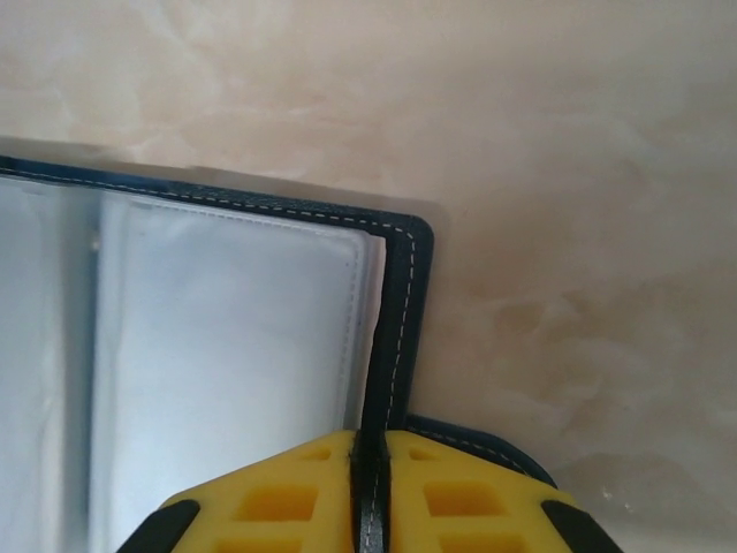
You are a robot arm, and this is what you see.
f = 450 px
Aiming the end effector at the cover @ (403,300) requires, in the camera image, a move up.
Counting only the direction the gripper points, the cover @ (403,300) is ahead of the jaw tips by 0.4 inches.
